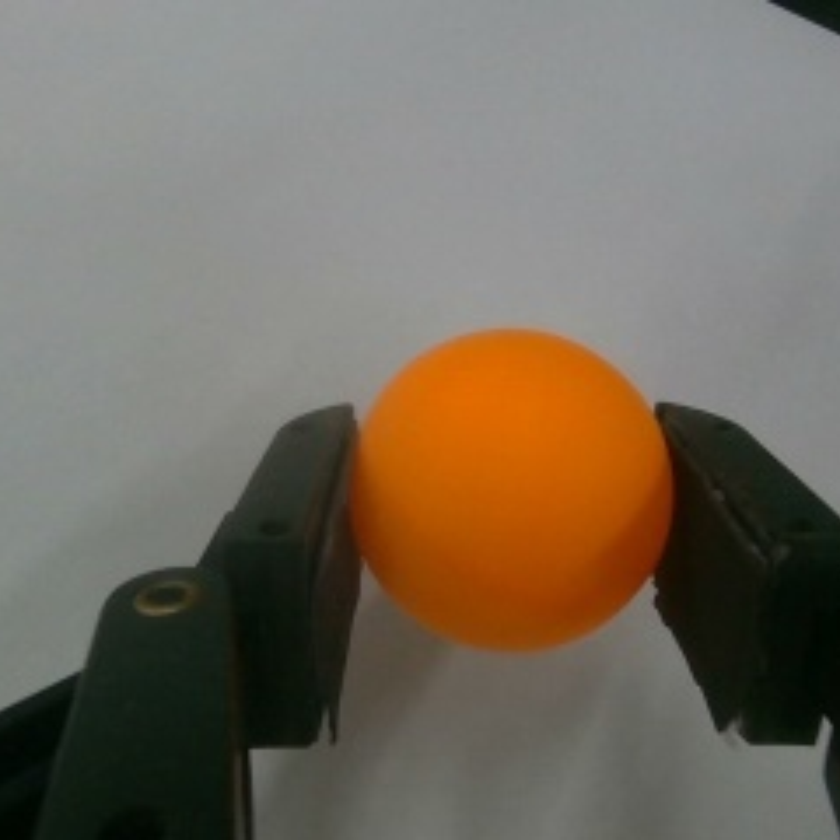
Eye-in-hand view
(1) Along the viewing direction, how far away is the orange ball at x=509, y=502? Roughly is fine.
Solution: Close to 7 centimeters.
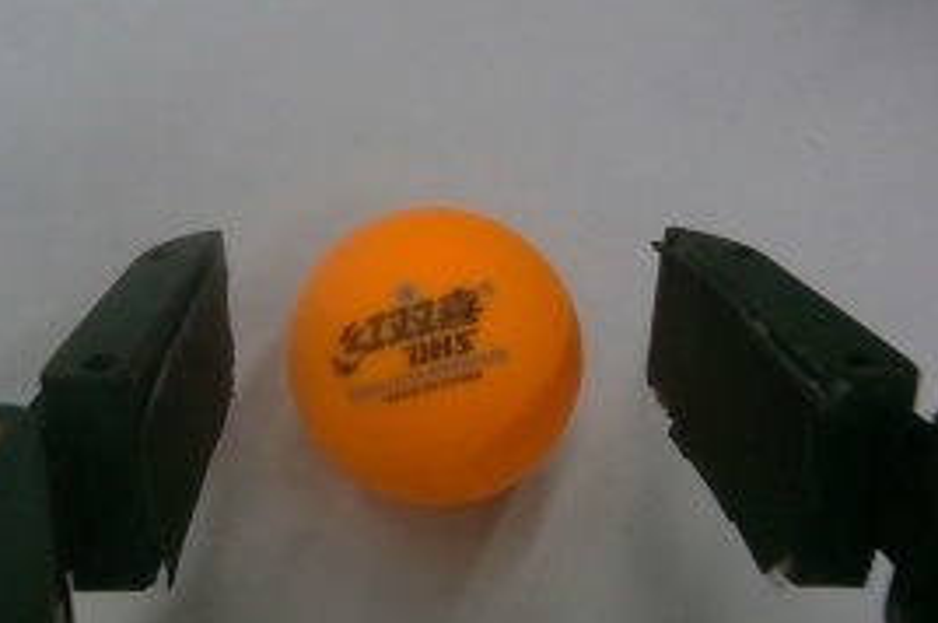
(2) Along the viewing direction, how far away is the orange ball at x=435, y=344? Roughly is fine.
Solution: Close to 9 centimeters.
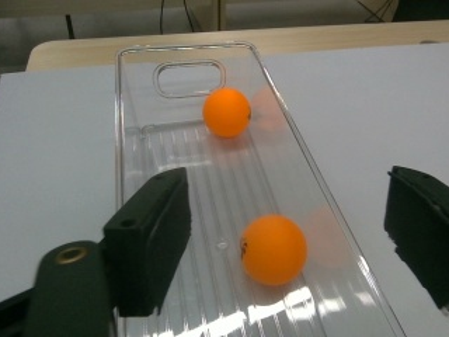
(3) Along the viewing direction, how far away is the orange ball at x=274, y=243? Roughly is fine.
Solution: Close to 17 centimeters.
